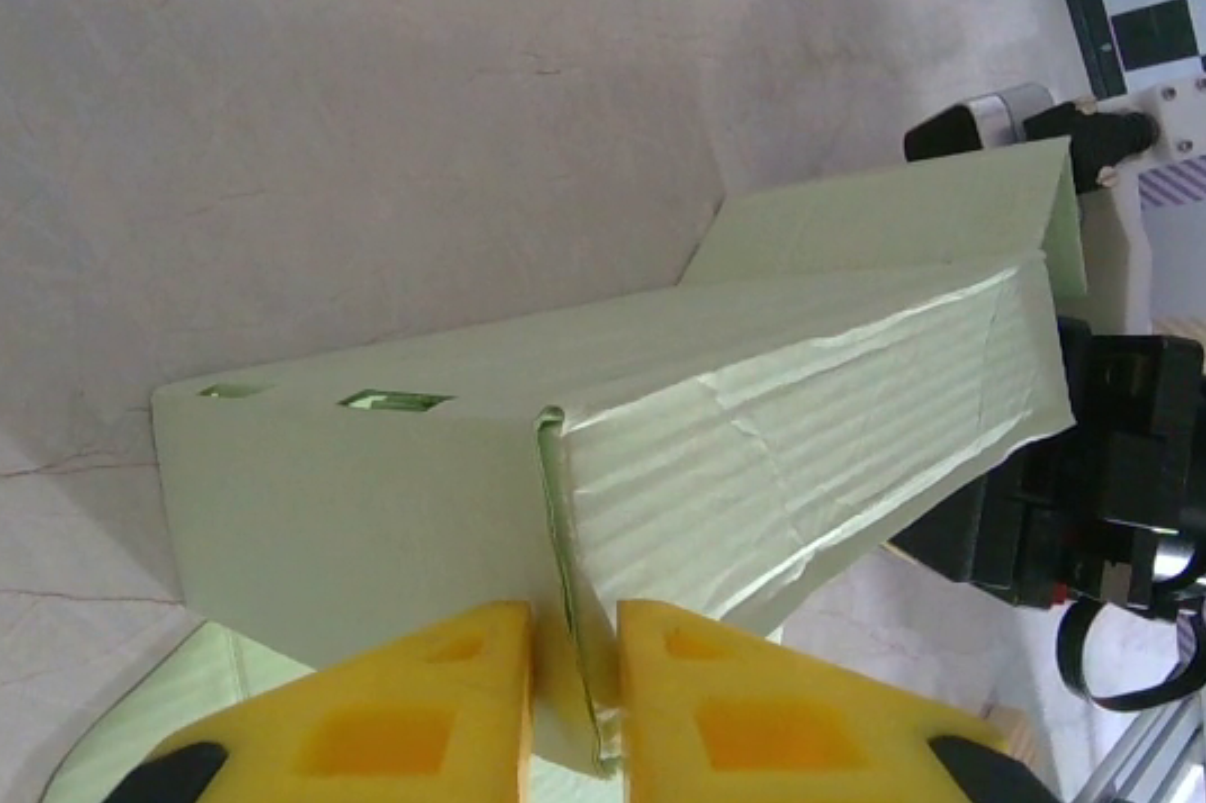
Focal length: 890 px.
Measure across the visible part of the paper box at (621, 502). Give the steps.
Real size ≈ 17.1 cm
Edges: (230, 625), (1061, 366)
Size in pixels = √((1061 - 230)² + (625 - 366)²) = 870 px
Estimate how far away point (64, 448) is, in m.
0.14
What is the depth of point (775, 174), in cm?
30.0
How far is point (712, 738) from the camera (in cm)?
6.9
